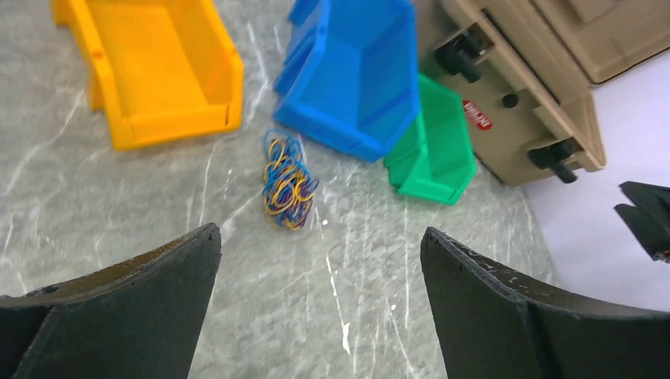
(1) How close are the fingertips to the orange bin at (156, 46), distance-wise?
a. 32.9 cm
b. 66.8 cm
Solution: a. 32.9 cm
(2) How far would the fingers have to move in a straight line to touch the blue bin at (348, 80)?
a. 19.4 cm
b. 8.9 cm
c. 42.4 cm
Solution: c. 42.4 cm
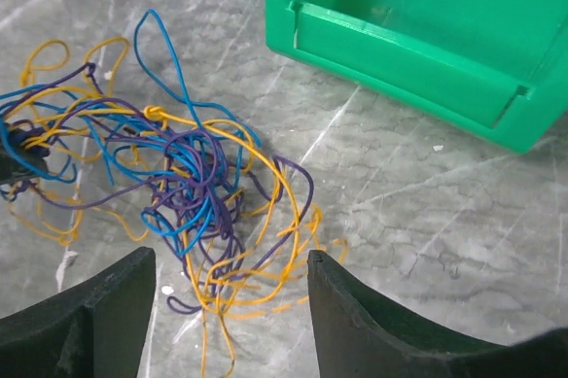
(3) How close are the fingertips to the green bin at (482, 46), distance-wise?
a. 24.2 cm
b. 15.1 cm
Solution: b. 15.1 cm
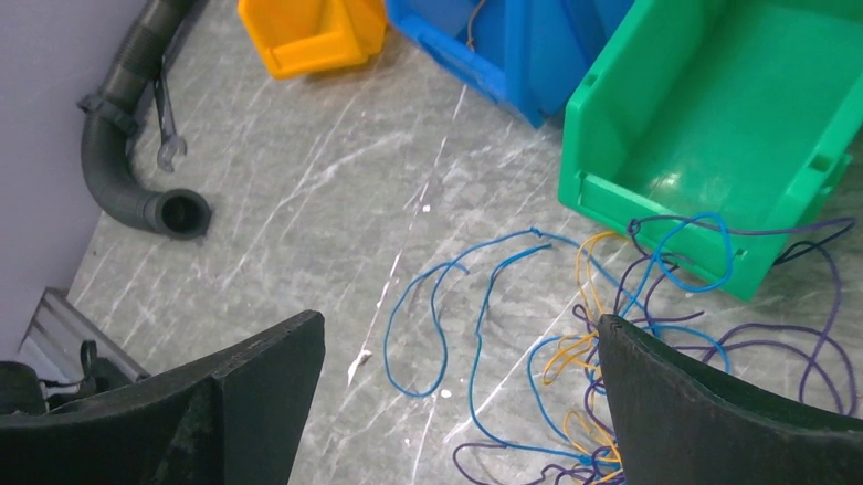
(4) How close are the fingertips to the blue bin at (538, 38), distance-wise?
a. 8.9 cm
b. 19.0 cm
Solution: b. 19.0 cm
